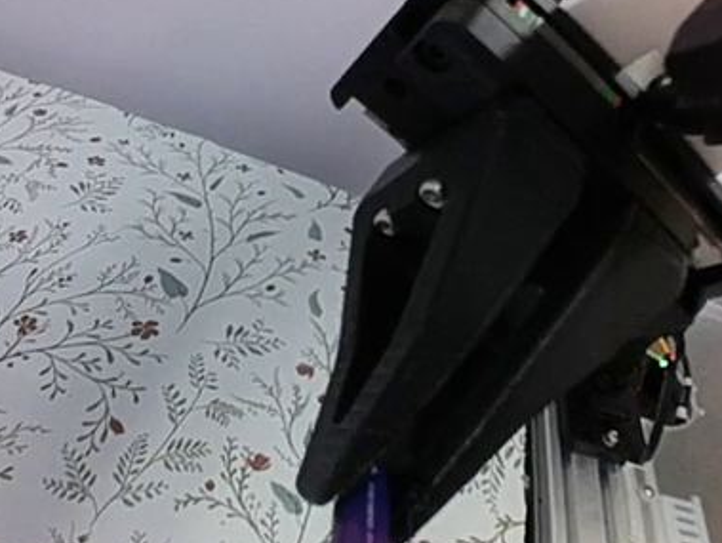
Along the viewing direction, how far away is the surface at (345, 395)?

12.5 centimeters.

How far does the camera sit from the surface at (315, 221)?

55.3 centimeters.

Does the gap between the lens and the surface at (143, 151) exceed 100 centimeters? Yes or no?

No.

So is the surface at (252, 178) further from the camera than 90 centimeters, would you say? Yes or no?

No.

